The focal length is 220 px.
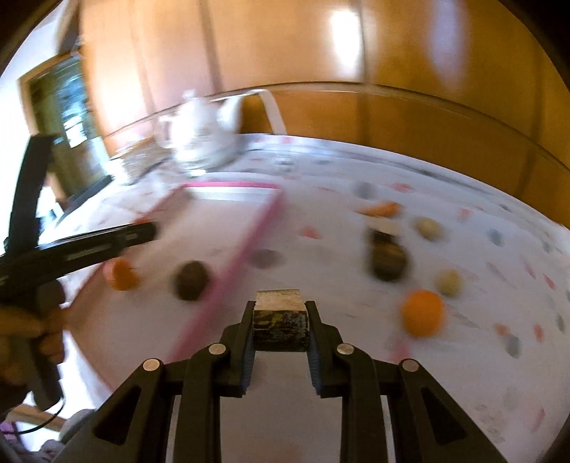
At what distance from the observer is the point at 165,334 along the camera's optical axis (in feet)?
0.568

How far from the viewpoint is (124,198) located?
0.444 metres

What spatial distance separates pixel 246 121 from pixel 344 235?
424 mm

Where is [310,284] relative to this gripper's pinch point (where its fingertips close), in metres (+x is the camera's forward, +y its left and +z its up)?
(0.075, -0.028, 0.002)

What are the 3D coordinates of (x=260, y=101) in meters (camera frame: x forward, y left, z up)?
(0.432, 0.048, 0.348)

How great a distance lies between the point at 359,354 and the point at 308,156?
0.419m

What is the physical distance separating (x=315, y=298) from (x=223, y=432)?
0.459ft

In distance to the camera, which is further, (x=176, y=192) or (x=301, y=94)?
(x=301, y=94)

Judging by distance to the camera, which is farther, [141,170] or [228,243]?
[141,170]

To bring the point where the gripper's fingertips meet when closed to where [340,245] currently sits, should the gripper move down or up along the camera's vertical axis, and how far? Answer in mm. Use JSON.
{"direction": "up", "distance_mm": 39}

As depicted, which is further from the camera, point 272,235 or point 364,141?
point 364,141

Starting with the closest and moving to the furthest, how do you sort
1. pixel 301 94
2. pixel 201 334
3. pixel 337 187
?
pixel 201 334, pixel 337 187, pixel 301 94

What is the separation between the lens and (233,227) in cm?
27.3

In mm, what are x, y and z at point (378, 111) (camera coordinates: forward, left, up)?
(333, -191, 266)

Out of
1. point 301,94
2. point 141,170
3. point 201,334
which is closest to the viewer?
point 201,334

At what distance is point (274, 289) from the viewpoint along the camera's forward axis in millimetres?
204

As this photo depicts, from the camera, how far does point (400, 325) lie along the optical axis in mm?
163

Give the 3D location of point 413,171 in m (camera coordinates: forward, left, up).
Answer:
(0.348, -0.257, 0.150)

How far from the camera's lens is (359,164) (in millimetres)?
369

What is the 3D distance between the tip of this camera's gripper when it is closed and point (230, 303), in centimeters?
8.2

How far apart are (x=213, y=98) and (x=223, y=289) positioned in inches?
21.71

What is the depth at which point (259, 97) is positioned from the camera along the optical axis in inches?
16.82

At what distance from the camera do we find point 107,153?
3.336 feet

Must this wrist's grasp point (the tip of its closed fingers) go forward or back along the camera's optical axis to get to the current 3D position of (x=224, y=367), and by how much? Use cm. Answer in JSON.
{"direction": "back", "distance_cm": 5.8}

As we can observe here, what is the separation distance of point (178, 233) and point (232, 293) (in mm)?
140

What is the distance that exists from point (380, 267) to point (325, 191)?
0.506 feet

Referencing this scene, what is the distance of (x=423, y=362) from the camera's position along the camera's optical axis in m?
0.135
